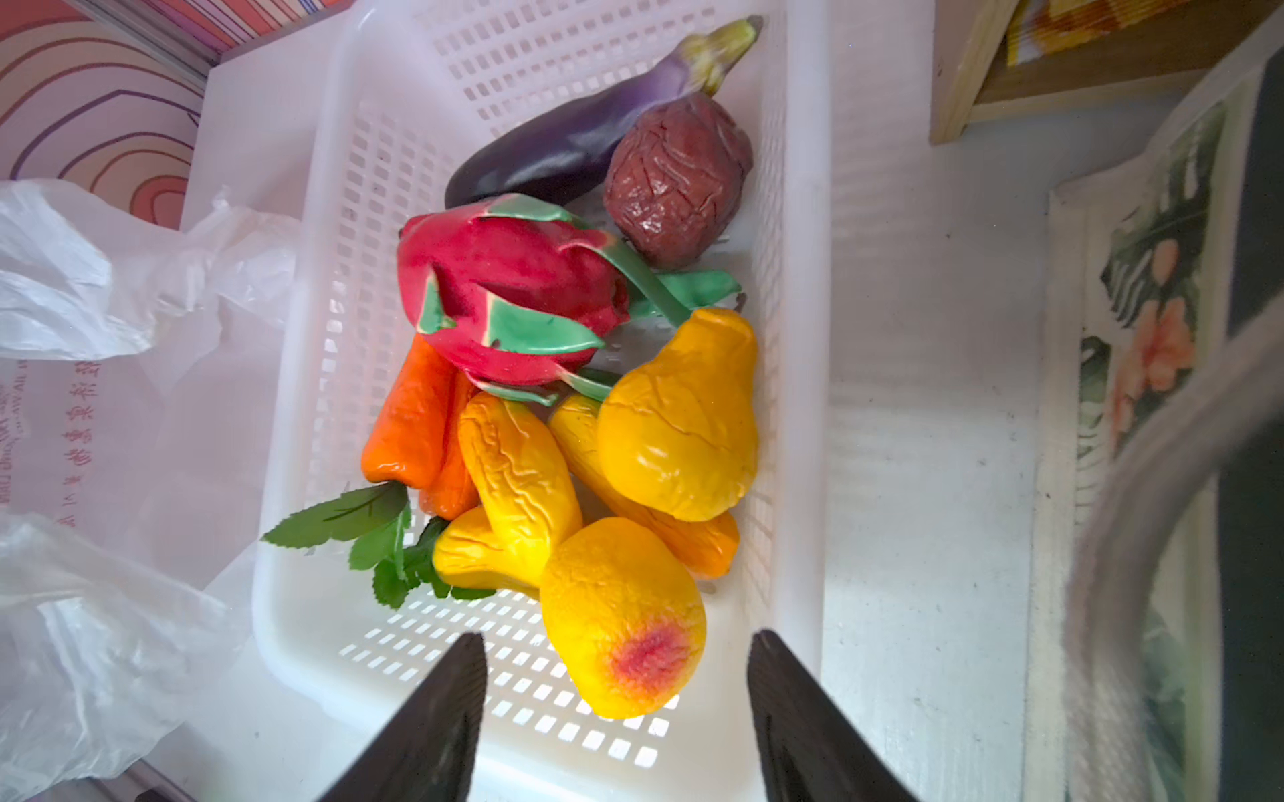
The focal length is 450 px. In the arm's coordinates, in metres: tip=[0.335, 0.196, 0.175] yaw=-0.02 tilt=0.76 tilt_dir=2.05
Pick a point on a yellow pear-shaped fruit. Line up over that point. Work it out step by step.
Yellow pear-shaped fruit: pixel (675, 419)
Going straight down, the gripper lands at: (720, 565)
Error right in the picture ≈ -0.003 m
Error up in the picture ≈ 0.055 m
Picture right, in the arm's axes = (cos(yaw), sin(yaw)) = (cos(-0.02), sin(-0.02)) = (1.000, -0.020)
Picture up, in the arm's axes = (-sin(yaw), cos(yaw)) = (0.020, 1.000)
Move = error right · picture right + error up · picture up = -0.003 · (1.000, -0.020) + 0.055 · (0.020, 1.000) = (-0.002, 0.055) m
New position = tip + move = (0.335, 0.196) + (-0.002, 0.055) = (0.333, 0.251) m
Distance to move = √((-0.002)² + 0.055²) = 0.055 m
Lined up to begin with (within 0.02 m)? 0.055 ≥ 0.02, so no
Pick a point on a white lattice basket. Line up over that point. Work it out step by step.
White lattice basket: pixel (443, 71)
Going straight down, the gripper lands at: (720, 565)
Error right in the picture ≈ -0.147 m
Error up in the picture ≈ 0.264 m
Picture right, in the arm's axes = (cos(yaw), sin(yaw)) = (cos(-0.02), sin(-0.02)) = (1.000, -0.020)
Picture up, in the arm's axes = (-sin(yaw), cos(yaw)) = (0.020, 1.000)
Move = error right · picture right + error up · picture up = -0.147 · (1.000, -0.020) + 0.264 · (0.020, 1.000) = (-0.142, 0.267) m
New position = tip + move = (0.335, 0.196) + (-0.142, 0.267) = (0.193, 0.463) m
Distance to move = √((-0.142)² + 0.267²) = 0.302 m
Lined up to begin with (within 0.02 m)? 0.302 ≥ 0.02, so no
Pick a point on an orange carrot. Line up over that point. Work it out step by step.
Orange carrot: pixel (403, 452)
Going straight down, the gripper lands at: (720, 565)
Error right in the picture ≈ -0.162 m
Error up in the picture ≈ 0.050 m
Picture right, in the arm's axes = (cos(yaw), sin(yaw)) = (cos(-0.02), sin(-0.02)) = (1.000, -0.020)
Picture up, in the arm's axes = (-sin(yaw), cos(yaw)) = (0.020, 1.000)
Move = error right · picture right + error up · picture up = -0.162 · (1.000, -0.020) + 0.050 · (0.020, 1.000) = (-0.161, 0.053) m
New position = tip + move = (0.335, 0.196) + (-0.161, 0.053) = (0.174, 0.249) m
Distance to move = √((-0.161)² + 0.053²) = 0.169 m
Lined up to begin with (within 0.02 m)? 0.169 ≥ 0.02, so no
